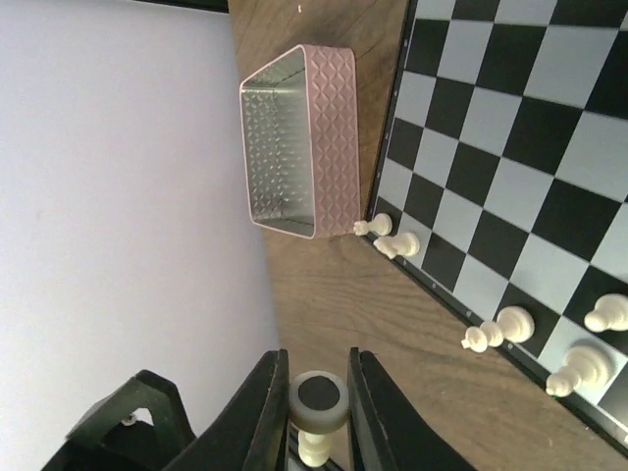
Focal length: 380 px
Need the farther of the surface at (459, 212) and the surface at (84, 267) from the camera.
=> surface at (84, 267)
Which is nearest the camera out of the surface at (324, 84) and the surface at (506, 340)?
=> surface at (506, 340)
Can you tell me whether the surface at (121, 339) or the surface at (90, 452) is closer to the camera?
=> surface at (90, 452)
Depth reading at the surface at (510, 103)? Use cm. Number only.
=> 20.3
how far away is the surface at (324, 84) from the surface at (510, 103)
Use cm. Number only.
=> 16.9
